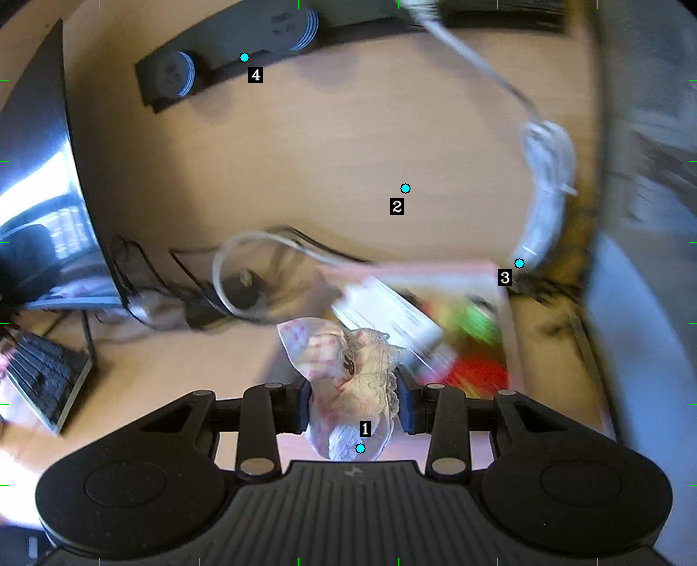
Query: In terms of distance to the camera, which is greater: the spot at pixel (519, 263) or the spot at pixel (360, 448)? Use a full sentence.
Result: Of the spot at pixel (519, 263) and the spot at pixel (360, 448), the one with the larger depth is the spot at pixel (519, 263).
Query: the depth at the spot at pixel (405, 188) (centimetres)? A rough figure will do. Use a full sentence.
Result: The depth of the spot at pixel (405, 188) is 33 centimetres.
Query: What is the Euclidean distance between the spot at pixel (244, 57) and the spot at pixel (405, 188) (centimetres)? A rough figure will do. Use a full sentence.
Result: Going straight from the spot at pixel (244, 57) to the spot at pixel (405, 188) covers 23 centimetres.
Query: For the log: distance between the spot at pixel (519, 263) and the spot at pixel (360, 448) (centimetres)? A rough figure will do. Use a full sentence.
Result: The direct distance between the spot at pixel (519, 263) and the spot at pixel (360, 448) works out to 28 centimetres.
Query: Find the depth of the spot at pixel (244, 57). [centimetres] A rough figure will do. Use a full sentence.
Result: From where the picture was taken, the spot at pixel (244, 57) is about 26 centimetres away.
